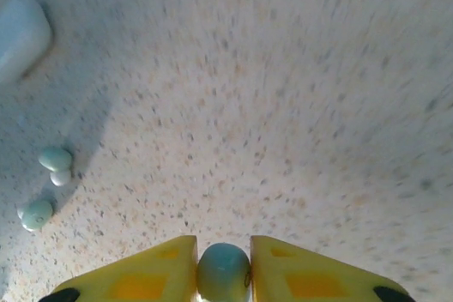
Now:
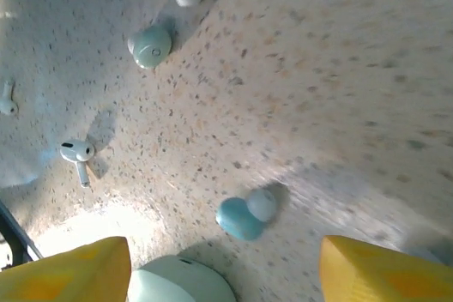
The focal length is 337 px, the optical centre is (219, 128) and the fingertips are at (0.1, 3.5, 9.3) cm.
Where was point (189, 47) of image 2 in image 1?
[65, 211]
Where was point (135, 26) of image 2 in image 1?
[25, 197]
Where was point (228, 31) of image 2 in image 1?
[90, 199]
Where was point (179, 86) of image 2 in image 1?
[60, 240]
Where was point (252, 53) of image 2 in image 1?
[107, 213]
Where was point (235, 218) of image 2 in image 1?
out of view
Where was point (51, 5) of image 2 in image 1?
out of view
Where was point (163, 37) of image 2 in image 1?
[45, 206]
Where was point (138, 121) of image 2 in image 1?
[29, 272]
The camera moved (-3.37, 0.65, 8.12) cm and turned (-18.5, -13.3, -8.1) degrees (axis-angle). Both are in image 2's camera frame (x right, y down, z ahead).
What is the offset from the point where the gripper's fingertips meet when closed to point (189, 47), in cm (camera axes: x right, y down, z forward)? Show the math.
Match in image 1: (65, 211)
Lens distortion: small
Corrected for the turn = (65, 211) rotated by (18.5, 13.3, 8.1) degrees = (152, 83)
Shift in x = 152 - 189 = -37 px
Pixels from centre = 152 - 219 = -67 px
Depth = (focal length × move right - pixels from centre × move ahead) / shift = (337 × (-3.37) - (-67) × 8.12) / (-37) = (-1135.69 - (-544.04)) / (-37) = -591.65 / (-37) = 16.0 cm
Right of the camera = (x - centre x) × depth / focal length = (189 - 219) × 16.0 / 337 = -1.4 cm
Down from the camera = (y - centre y) × depth / focal length = (47 - 128) × 16.0 / 337 = -3.8 cm
Offset = (right, down, depth) - fingertips = (-1.4, -3.8, 16.0) - (0.1, 3.5, 9.3) = (-1.5, -7.3, 6.7) cm
Between the fingers? no
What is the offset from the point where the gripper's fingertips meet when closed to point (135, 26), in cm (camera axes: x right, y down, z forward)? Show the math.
Match in image 1: (25, 197)
Lens distortion: small
Corrected for the turn = (25, 197) rotated by (18.5, 13.3, 8.1) degrees = (119, 65)
Shift in y = 65 - 26 = 39 px
Pixels from centre = 65 - 128 = -63 px
Depth = (focal length × move down - pixels from centre × move ahead) / shift = (337 × 0.65 - (-63) × 8.12) / 39 = (219.05 - (-511.56)) / 39 = 730.61 / 39 = 18.7 cm
Right of the camera = (x - centre x) × depth / focal length = (135 - 219) × 18.7 / 337 = -4.7 cm
Down from the camera = (y - centre y) × depth / focal length = (26 - 128) × 18.7 / 337 = -5.7 cm
Offset = (right, down, depth) - fingertips = (-4.7, -5.7, 18.7) - (0.1, 3.5, 9.3) = (-4.8, -9.2, 9.4) cm
Between the fingers? no
